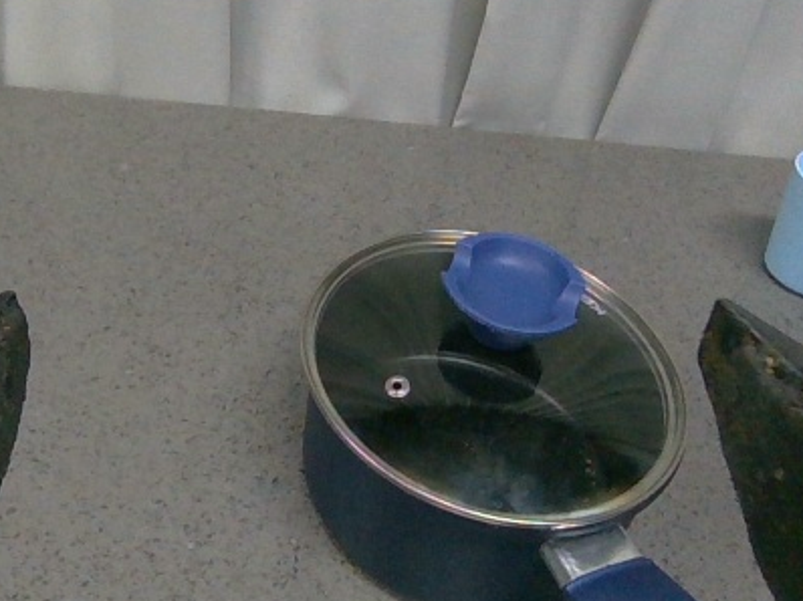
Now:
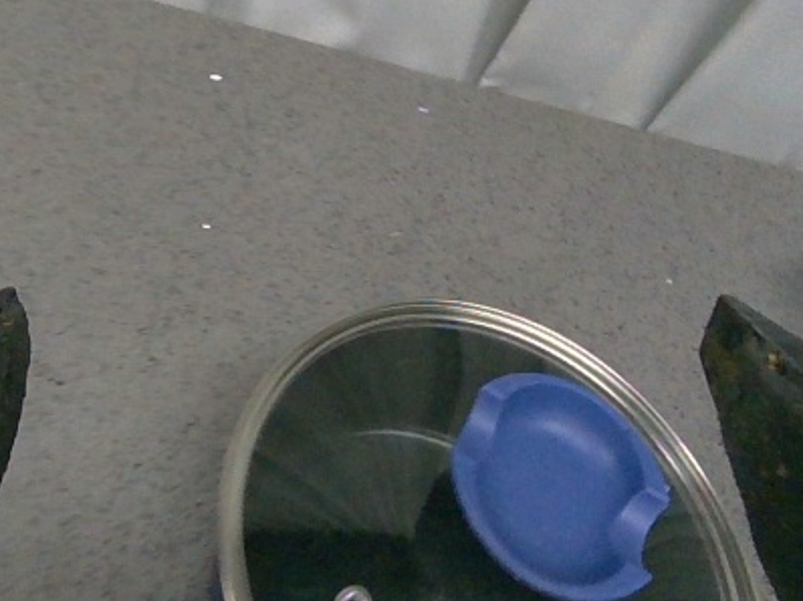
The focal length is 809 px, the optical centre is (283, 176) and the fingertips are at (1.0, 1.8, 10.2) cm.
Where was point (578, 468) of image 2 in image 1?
[527, 280]
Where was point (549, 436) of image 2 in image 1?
[507, 266]
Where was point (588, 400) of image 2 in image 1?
[527, 243]
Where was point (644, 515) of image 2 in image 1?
[573, 295]
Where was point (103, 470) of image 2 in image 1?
[211, 405]
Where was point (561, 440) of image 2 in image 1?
[514, 267]
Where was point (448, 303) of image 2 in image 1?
[438, 233]
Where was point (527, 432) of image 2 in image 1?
[492, 265]
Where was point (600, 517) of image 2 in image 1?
[545, 302]
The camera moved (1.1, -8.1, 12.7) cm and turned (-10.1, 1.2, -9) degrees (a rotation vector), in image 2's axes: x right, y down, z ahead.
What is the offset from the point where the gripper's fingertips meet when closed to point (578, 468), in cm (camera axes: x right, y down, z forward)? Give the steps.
Match in image 1: (527, 280)
Lens distortion: small
With the camera's turn undone = (527, 280) rotated by (10.1, -1.2, 9) degrees = (498, 172)
Parallax in y = 172 - 468 = -296 px
Pixels from centre = 172 - 176 = -4 px
Depth = (focal length * move down - pixels from centre * move ahead) / parallax = (809 * (-8.1) - (-4) * 12.7) / (-296) = (-6552.9 - (-50.8)) / (-296) = -6502.1 / (-296) = 22.0 cm
Right of the camera = (x - centre x) * depth / focal length = (578 - 283) * 22.0 / 809 = 8.0 cm
Down from the camera = (y - centre y) * depth / focal length = (468 - 176) * 22.0 / 809 = 7.9 cm
Offset = (right, down, depth) - fingertips = (8.0, 7.9, 22.0) - (1.0, 1.8, 10.2) = (7.0, 6.1, 11.8) cm
Is that point where the fingertips would close? no
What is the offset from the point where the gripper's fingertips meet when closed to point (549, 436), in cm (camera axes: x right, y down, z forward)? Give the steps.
Match in image 1: (507, 266)
Lens distortion: small
With the camera's turn undone = (507, 266) rotated by (10.1, -1.2, 9) degrees = (482, 156)
Parallax in y = 156 - 436 = -280 px
Pixels from centre = 156 - 176 = -20 px
Depth = (focal length * move down - pixels from centre * move ahead) / parallax = (809 * (-8.1) - (-20) * 12.7) / (-280) = (-6552.9 - (-254)) / (-280) = -6298.9 / (-280) = 22.5 cm
Right of the camera = (x - centre x) * depth / focal length = (549 - 283) * 22.5 / 809 = 7.4 cm
Down from the camera = (y - centre y) * depth / focal length = (436 - 176) * 22.5 / 809 = 7.2 cm
Offset = (right, down, depth) - fingertips = (7.4, 7.2, 22.5) - (1.0, 1.8, 10.2) = (6.4, 5.4, 12.3) cm
Is that point where the fingertips would close? no
